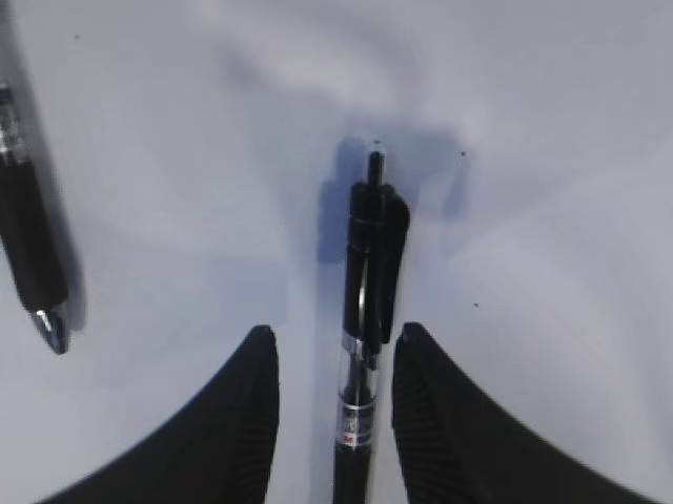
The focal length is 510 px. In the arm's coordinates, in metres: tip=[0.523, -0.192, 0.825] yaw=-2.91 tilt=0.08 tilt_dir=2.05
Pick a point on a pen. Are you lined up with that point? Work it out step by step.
Pen: at (380, 214)
Going straight down, the gripper lands at: (329, 271)
Offset right in the picture ≈ 0.012 m
Offset up in the picture ≈ 0.022 m
Picture right, in the arm's axes = (cos(yaw), sin(yaw)) = (cos(-2.91), sin(-2.91)) = (-0.973, -0.230)
Picture up, in the arm's axes = (-sin(yaw), cos(yaw)) = (0.230, -0.973)
Move = offset right · picture right + offset up · picture up = 0.012 · (-0.973, -0.230) + 0.022 · (0.230, -0.973) = (-0.007, -0.024) m
New position = tip + move = (0.523, -0.192) + (-0.007, -0.024) = (0.516, -0.216) m
Length of the move = √((-0.007)² + (-0.024)²) = 0.025 m
Lined up (within 0.02 m)? 0.025 ≥ 0.02, so no
